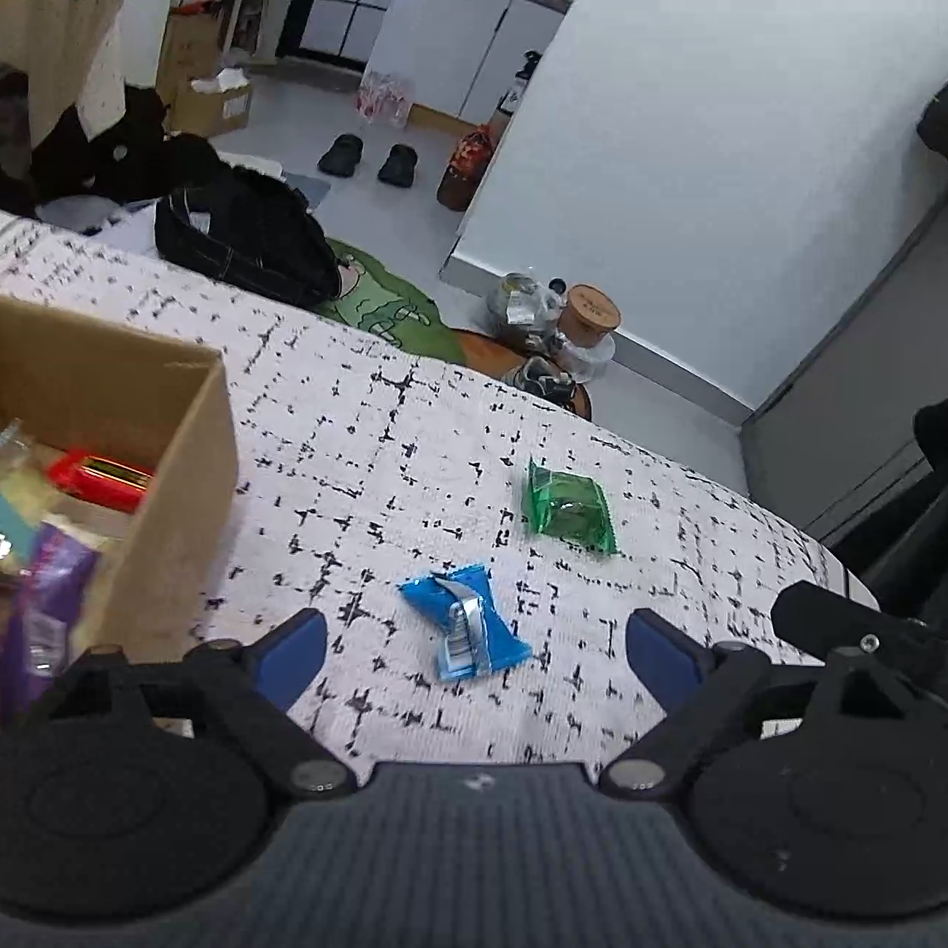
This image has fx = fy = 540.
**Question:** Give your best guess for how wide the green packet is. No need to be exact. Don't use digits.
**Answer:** Five centimetres

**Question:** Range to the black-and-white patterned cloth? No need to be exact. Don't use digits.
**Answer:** Thirty-one centimetres

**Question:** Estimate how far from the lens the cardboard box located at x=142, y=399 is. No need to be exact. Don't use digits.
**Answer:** Twenty-one centimetres

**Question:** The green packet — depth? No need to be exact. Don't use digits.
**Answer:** Thirty centimetres

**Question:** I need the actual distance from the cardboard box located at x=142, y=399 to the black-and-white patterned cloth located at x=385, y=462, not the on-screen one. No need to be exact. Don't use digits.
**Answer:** Fourteen centimetres

